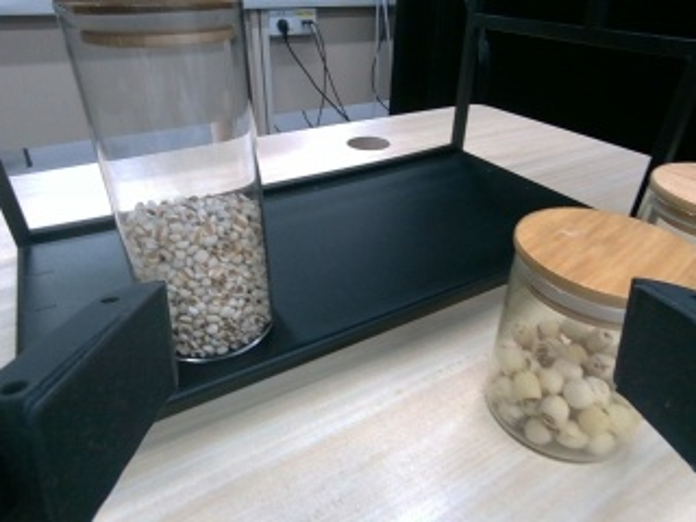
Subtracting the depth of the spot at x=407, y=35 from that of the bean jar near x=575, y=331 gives -1.240 m.
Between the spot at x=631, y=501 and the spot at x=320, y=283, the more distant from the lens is the spot at x=320, y=283.
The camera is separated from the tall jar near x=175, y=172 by 0.190 m.
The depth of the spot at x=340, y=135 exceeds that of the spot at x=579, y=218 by 0.403 m.
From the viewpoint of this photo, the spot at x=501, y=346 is 0.206 m away.
